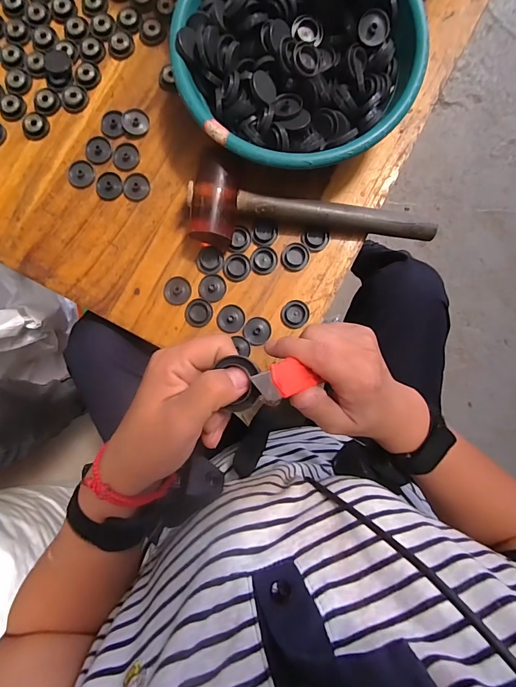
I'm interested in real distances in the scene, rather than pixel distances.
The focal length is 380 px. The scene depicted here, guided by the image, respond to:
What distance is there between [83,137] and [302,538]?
52.0 centimetres

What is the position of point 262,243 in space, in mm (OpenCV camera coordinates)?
(5, -125, 466)

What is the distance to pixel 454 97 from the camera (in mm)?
1046

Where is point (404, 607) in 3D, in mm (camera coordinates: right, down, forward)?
(86, 155, 229)

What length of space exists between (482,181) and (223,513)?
113.1 cm

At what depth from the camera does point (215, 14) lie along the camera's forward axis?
15.13 inches

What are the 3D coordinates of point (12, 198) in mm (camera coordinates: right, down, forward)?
(-316, -187, 481)

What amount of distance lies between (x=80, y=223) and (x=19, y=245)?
8.3 cm

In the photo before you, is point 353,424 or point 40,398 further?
point 40,398

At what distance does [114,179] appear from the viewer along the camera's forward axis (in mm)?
472

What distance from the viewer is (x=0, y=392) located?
0.492m

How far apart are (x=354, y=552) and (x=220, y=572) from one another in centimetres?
8.7

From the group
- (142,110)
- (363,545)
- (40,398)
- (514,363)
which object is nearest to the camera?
(363,545)

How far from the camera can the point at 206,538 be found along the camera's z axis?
266 millimetres

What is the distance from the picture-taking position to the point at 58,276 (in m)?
0.475

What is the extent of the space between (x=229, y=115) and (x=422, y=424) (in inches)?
14.98

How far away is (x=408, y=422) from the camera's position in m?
0.310

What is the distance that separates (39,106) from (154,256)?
245 millimetres

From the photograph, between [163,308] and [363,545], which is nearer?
[363,545]

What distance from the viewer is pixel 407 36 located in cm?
40.3

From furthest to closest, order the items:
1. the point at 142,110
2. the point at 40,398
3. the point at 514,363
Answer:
1. the point at 514,363
2. the point at 40,398
3. the point at 142,110

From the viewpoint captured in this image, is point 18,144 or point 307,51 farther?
point 18,144

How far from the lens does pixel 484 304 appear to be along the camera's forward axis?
1.009 metres
